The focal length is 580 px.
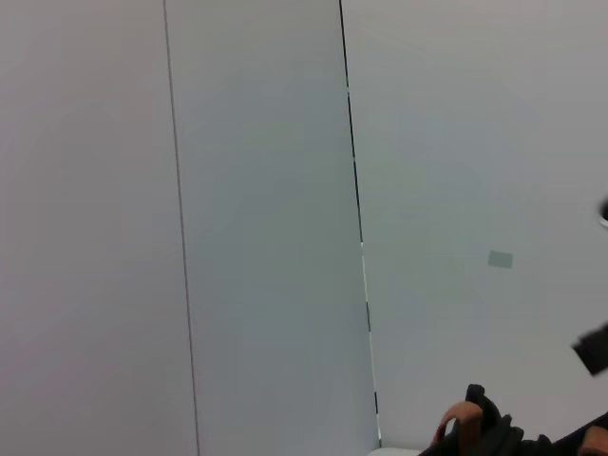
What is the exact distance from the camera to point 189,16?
22.39 inches

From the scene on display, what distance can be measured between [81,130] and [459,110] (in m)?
0.538

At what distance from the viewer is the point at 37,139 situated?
40.9 centimetres

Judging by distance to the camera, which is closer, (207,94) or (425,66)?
(207,94)

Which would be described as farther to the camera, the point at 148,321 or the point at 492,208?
the point at 492,208

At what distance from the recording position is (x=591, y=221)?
0.733 metres

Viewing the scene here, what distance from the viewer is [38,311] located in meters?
0.397

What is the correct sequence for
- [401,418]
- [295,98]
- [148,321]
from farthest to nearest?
[401,418], [295,98], [148,321]

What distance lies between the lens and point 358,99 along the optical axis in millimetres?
871

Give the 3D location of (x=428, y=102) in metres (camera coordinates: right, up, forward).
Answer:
(0.186, 0.182, 0.823)

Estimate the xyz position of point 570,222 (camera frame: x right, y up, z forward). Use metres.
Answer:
(0.347, 0.010, 0.744)

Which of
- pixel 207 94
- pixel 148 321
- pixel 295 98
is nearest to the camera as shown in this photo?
pixel 148 321

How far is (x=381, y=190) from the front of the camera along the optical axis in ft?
2.816

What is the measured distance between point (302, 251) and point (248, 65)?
229 mm

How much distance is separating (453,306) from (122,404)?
509 mm

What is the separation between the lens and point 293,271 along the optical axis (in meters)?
0.690

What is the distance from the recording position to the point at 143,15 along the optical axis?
0.514 meters

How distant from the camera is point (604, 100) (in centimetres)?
72.2

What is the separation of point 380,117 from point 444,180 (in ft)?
0.439

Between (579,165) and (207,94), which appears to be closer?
(207,94)

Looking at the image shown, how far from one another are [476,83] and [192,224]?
46.8 centimetres

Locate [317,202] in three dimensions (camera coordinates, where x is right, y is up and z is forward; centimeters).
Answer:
(2.6, 3.7, 76.2)

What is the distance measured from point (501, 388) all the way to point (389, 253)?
237 mm
